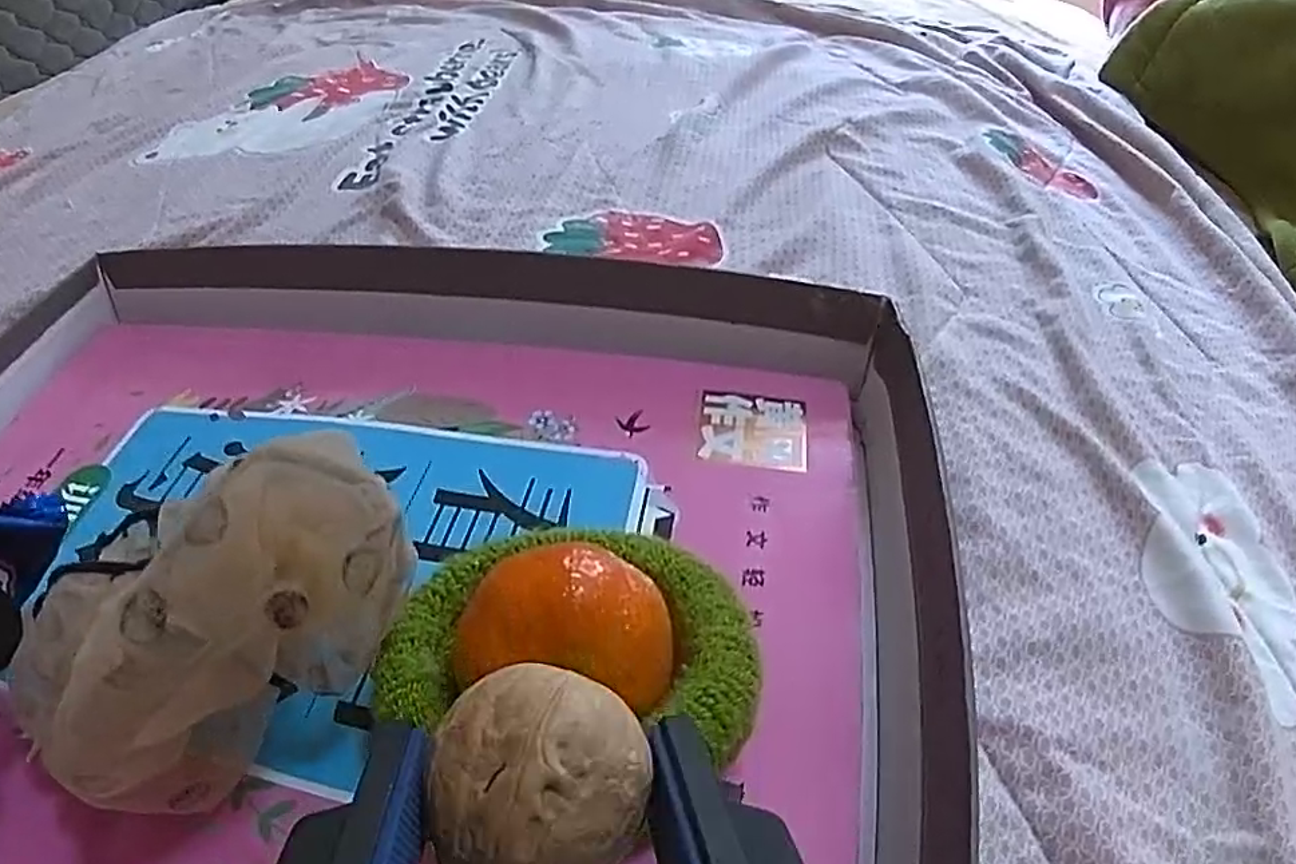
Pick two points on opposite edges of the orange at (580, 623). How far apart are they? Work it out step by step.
True size ≈ 3.8 cm
Edge pixels: (466, 606), (673, 638)
Apparent size = √((673 - 466)² + (638 - 606)²) = 209 px
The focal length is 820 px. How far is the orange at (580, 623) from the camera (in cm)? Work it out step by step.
Depth = focal length · true size / apparent size = 820 · 3.8 / 209 = 14.9 cm
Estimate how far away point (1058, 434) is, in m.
0.229
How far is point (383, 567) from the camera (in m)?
0.144
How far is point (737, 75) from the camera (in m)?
0.455
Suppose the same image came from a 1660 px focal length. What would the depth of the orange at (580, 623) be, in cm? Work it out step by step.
Depth = focal length · true size / apparent size = 1660 · 3.8 / 209 = 30.2 cm
